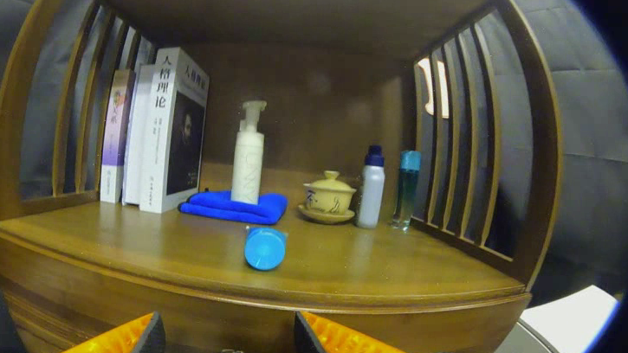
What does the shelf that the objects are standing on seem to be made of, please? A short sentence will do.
The shelf seems to be made of varnished brown wood.
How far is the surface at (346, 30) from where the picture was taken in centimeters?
It's about 43.8 cm away.
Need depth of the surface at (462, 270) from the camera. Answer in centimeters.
It's about 25.2 cm away.
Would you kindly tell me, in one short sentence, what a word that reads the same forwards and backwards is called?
A word that reads the same forwards and backwards is called a palindrome.
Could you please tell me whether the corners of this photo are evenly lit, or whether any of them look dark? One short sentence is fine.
The corners are not evenly lit, as the right-hand ones fade into darkness.
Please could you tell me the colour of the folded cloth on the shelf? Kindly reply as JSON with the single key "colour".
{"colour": "blue"}
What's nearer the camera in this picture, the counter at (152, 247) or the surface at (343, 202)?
The counter at (152, 247), by the look of it.
